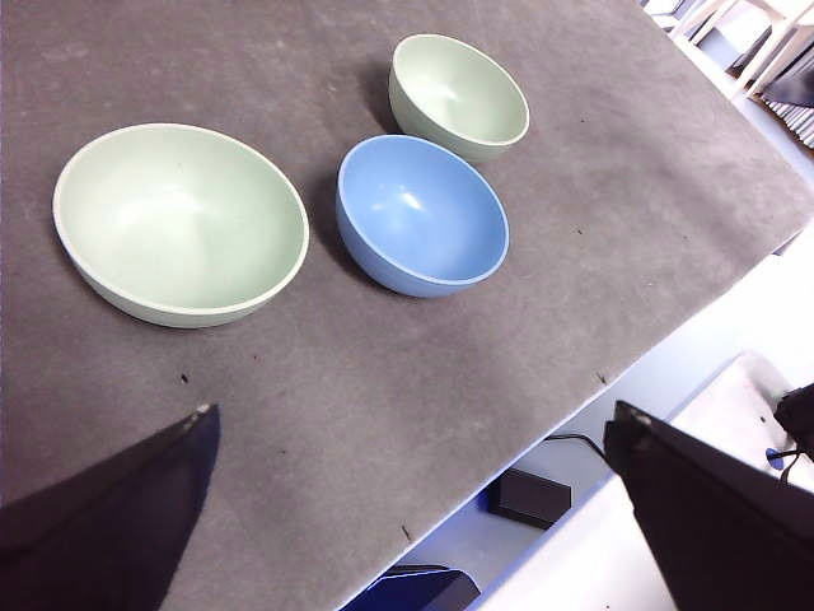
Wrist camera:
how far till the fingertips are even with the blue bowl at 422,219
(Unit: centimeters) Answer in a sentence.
Along the gripper's pointing direction, the blue bowl at 422,219 lies ahead of the fingertips by 37 centimeters.
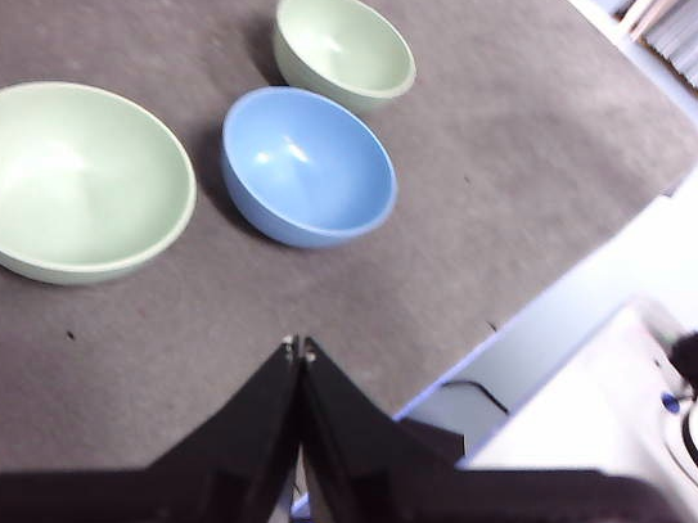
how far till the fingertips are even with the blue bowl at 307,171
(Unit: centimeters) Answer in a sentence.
Along the gripper's pointing direction, the blue bowl at 307,171 lies ahead of the fingertips by 36 centimeters.
